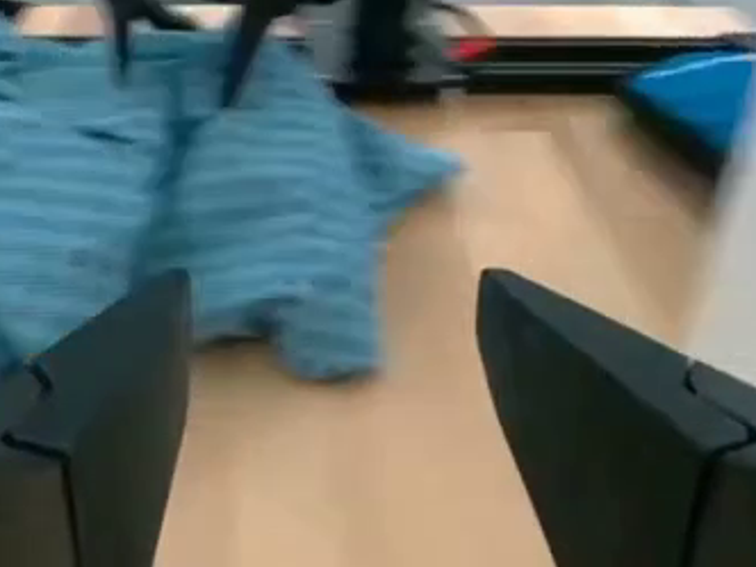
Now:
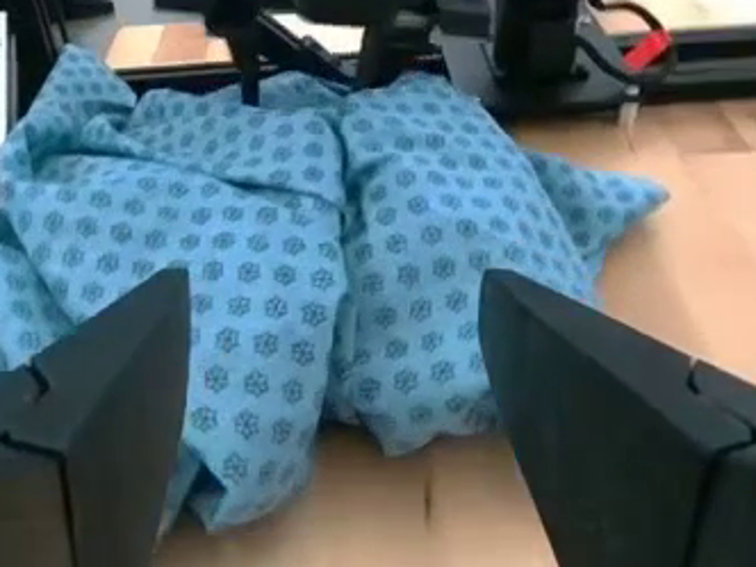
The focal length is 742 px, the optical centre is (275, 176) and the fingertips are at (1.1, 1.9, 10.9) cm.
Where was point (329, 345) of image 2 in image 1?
[132, 262]
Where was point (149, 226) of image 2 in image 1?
[6, 158]
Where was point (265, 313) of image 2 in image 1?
[84, 233]
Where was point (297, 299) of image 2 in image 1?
[113, 224]
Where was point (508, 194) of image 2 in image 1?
[314, 155]
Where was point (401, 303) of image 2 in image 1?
[204, 236]
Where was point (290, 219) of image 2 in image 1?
[123, 159]
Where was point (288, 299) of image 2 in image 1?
[106, 223]
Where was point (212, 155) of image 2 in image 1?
[75, 102]
